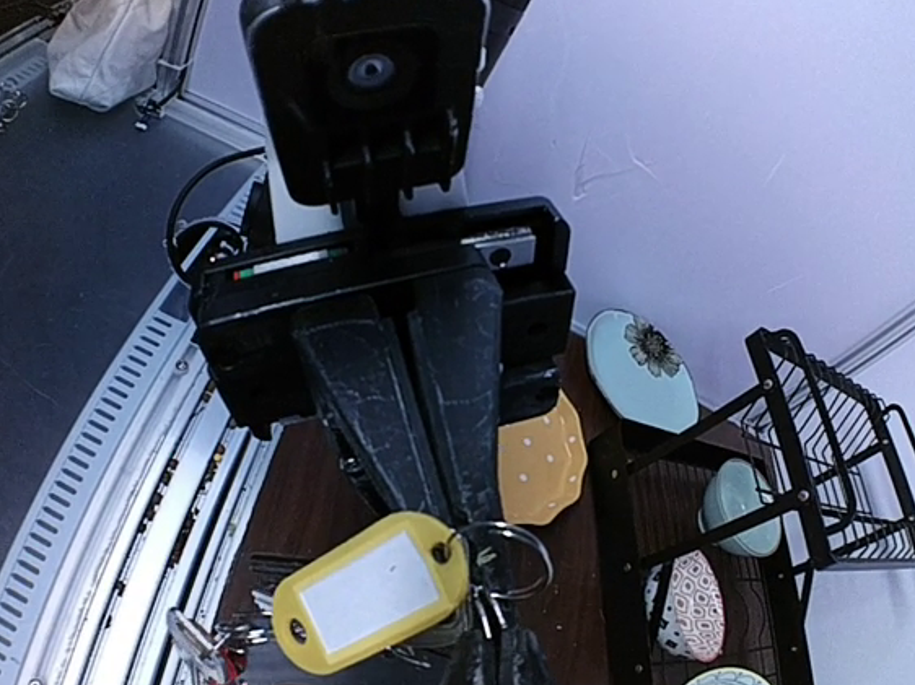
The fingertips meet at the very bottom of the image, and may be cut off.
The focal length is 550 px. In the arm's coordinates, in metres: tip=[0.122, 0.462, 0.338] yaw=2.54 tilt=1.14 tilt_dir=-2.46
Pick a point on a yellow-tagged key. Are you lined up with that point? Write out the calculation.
Yellow-tagged key: pixel (393, 581)
Going straight down, the gripper lands at: (254, 683)
Offset right in the image ≈ -0.019 m, after correcting for the viewing angle (in raw pixels, the point is right of the landing spot)
Offset up in the image ≈ 0.012 m
Image right, in the arm's axes = (cos(yaw), sin(yaw)) = (cos(2.54), sin(2.54)) = (-0.824, 0.566)
Image up, in the arm's axes = (-sin(yaw), cos(yaw)) = (-0.566, -0.824)
Move = offset right * image right + offset up * image up = -0.019 * (-0.824, 0.566) + 0.012 * (-0.566, -0.824) = (0.009, -0.021) m
New position = tip + move = (0.122, 0.462) + (0.009, -0.021) = (0.131, 0.441) m
Distance to move = sqrt(0.009^2 + (-0.021)^2) = 0.023 m
Lined up (within 0.02 m)? 0.023 >= 0.02, so no
